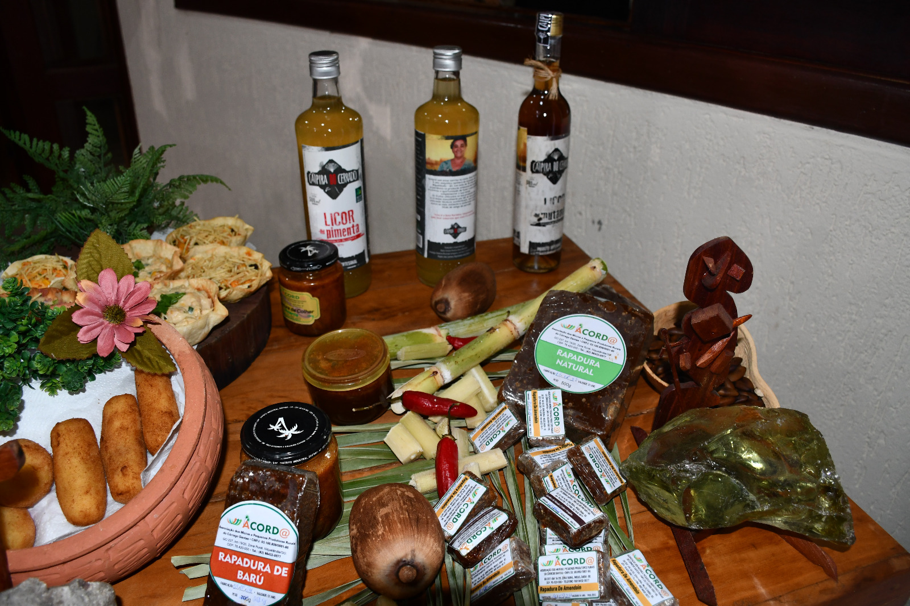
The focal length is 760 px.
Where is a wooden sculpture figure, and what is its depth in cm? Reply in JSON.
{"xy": [705, 327], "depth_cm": 62.6}
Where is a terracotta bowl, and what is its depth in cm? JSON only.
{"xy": [152, 502], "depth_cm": 55.2}
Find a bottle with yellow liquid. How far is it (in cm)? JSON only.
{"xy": [334, 173], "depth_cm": 83.0}
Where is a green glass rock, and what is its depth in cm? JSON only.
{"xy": [743, 473], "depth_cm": 59.0}
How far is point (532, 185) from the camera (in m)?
0.907
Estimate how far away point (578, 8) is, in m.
1.066
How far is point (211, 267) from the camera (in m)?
0.801
